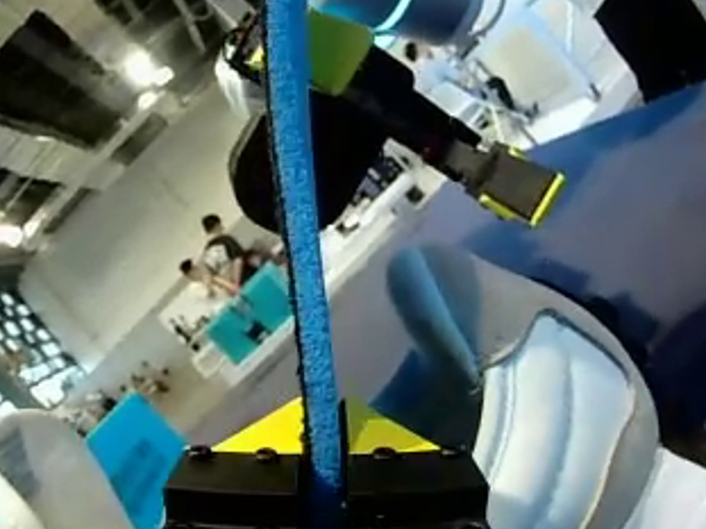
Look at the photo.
Query: How far does the spot at column 570, row 516 lie from the point of view of this shot? Give it in cm. Tell me briefly.
Result: The depth is 9.1 cm.
Query: What's the depth of the spot at column 384, row 439 in this frame? Give it in cm. Tell me briefly.
Result: The spot at column 384, row 439 sits about 9.6 cm away.
Query: For this image, determine the depth of the spot at column 219, row 343. Give it in cm. Tell me briefly.
Result: Looks like 145.0 cm.
Query: Seen from the camera, which is farther off, the spot at column 650, row 409 or the spot at column 139, row 466? Tell me briefly.
Result: It's the spot at column 139, row 466.
Query: Using depth, how far is the spot at column 139, row 466 from the spot at column 650, row 409? Give it in cm. Tell me briefly.
Result: Close to 53.4 cm.
Query: Report the depth value at the spot at column 39, row 98. Give it in cm. Tell me briefly.
Result: I'd estimate 492.4 cm.
